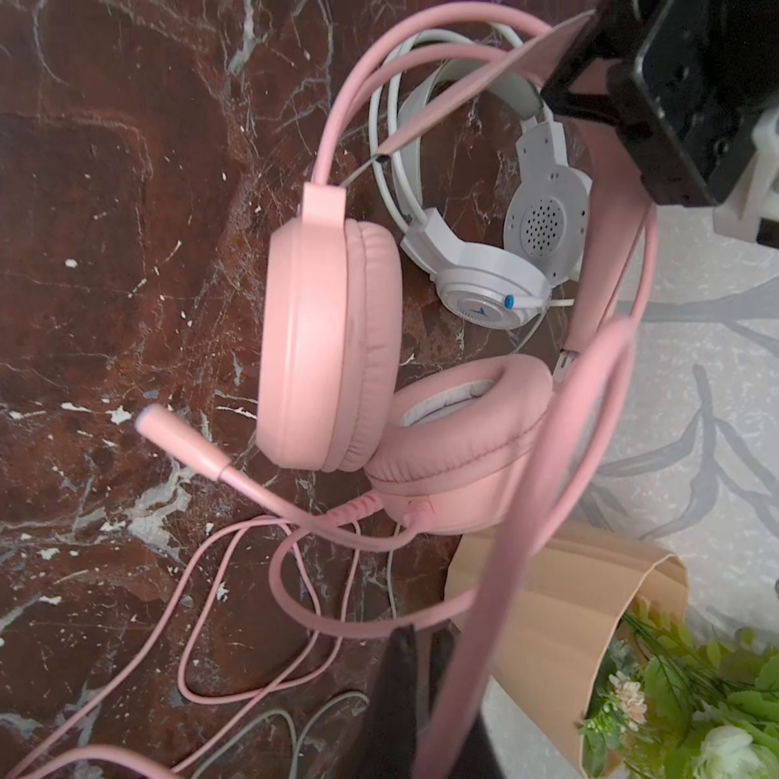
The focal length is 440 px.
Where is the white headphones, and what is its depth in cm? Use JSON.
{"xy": [492, 282], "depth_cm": 32.8}
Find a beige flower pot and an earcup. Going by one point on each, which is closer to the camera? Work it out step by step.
Beige flower pot: pixel (592, 569), depth ≈ 38.0 cm
Earcup: pixel (375, 285), depth ≈ 15.6 cm
Compare the depths: 15.6 < 38.0
Closer to the camera: earcup
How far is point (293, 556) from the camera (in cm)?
35.9
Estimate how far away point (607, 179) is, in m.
0.215
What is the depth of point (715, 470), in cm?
48.9
